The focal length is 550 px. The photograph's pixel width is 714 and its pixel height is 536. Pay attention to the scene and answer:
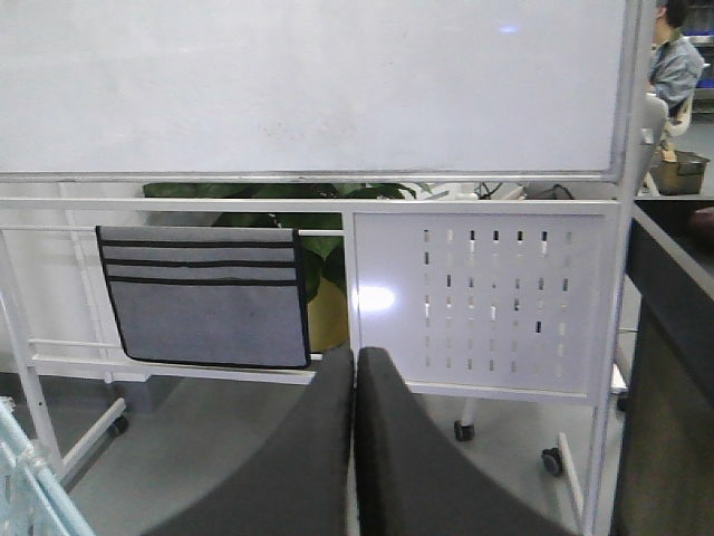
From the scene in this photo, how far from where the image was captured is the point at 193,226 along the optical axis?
1025 millimetres

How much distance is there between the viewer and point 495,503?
2.56 inches

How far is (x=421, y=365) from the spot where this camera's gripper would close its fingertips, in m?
0.958

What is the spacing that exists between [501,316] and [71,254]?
115.5 centimetres

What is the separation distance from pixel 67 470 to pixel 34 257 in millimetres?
580

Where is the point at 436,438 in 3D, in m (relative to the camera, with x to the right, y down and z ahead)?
(0.012, 0.028, 0.082)

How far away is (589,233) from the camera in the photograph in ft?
2.974

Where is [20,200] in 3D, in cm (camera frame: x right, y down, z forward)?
(-64.2, -9.8, 107.0)

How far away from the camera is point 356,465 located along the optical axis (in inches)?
4.13

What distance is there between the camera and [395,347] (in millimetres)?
1048

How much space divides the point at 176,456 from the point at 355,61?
3.803 feet

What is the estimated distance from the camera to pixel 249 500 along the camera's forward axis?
6.4 centimetres

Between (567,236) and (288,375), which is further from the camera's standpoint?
(288,375)

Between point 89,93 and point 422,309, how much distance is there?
0.704 meters

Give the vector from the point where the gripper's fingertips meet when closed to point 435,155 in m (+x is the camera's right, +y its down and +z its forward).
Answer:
(0.133, -0.187, 0.787)

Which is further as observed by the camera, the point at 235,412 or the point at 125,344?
the point at 235,412

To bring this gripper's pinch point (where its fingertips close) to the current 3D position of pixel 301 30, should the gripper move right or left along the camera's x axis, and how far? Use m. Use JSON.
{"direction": "left", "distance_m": 0.084}

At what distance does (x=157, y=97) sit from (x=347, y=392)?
0.968 meters

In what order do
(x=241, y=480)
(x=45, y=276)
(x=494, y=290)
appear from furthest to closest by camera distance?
(x=45, y=276), (x=494, y=290), (x=241, y=480)

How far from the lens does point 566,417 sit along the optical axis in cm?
157.6

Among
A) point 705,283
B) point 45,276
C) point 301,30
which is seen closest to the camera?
point 705,283

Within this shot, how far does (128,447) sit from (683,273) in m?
1.435

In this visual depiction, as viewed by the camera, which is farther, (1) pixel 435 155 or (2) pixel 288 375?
(2) pixel 288 375

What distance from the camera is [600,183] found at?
886 millimetres

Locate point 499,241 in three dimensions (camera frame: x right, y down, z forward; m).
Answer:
(0.246, -0.016, 0.939)

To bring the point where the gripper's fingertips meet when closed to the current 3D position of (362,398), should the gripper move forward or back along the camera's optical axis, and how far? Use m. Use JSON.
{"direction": "back", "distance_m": 0.024}

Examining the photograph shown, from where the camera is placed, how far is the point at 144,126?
978 mm
